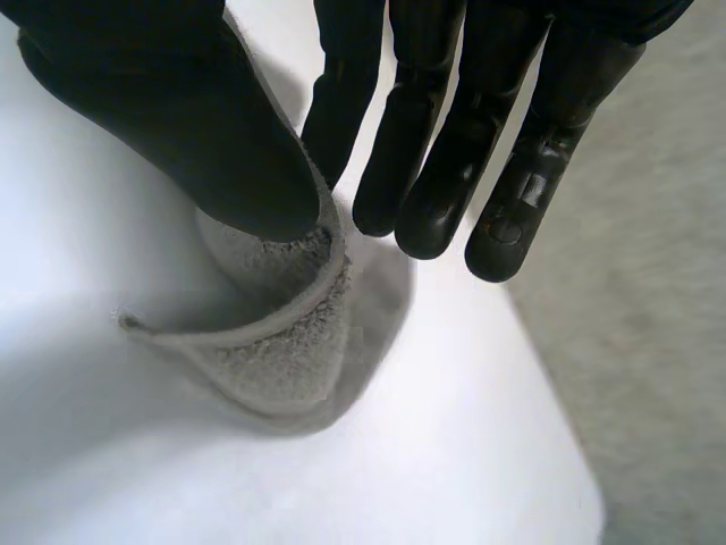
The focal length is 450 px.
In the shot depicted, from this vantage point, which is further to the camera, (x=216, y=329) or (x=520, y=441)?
(x=520, y=441)

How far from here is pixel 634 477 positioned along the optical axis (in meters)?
0.667

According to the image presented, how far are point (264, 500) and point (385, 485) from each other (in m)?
0.119

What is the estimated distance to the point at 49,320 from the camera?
0.255 metres

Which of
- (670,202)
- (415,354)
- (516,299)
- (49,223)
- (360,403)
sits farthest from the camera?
(516,299)

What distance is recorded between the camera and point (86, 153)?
30.1 cm

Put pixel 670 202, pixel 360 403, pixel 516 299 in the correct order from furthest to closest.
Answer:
pixel 516 299
pixel 670 202
pixel 360 403

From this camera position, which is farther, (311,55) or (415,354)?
(311,55)

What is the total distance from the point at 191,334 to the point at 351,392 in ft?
0.511

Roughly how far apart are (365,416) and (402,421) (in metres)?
0.048

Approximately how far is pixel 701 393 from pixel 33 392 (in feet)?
2.439

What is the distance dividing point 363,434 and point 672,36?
613 millimetres

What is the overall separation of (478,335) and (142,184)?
457 millimetres

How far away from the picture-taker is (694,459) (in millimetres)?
618

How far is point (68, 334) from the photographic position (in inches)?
10.16

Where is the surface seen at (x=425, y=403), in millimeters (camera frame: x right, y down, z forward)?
(69, 140, 463)

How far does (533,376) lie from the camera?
2.252ft

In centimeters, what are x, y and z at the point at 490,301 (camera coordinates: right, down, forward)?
(20.1, 5.0, 68.4)

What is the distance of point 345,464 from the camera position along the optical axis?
35.9 cm

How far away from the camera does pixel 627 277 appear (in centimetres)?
63.2

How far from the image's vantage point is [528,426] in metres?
0.608

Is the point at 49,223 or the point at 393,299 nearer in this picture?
the point at 49,223

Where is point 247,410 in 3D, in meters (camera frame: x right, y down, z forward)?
(-0.079, 0.100, 0.316)
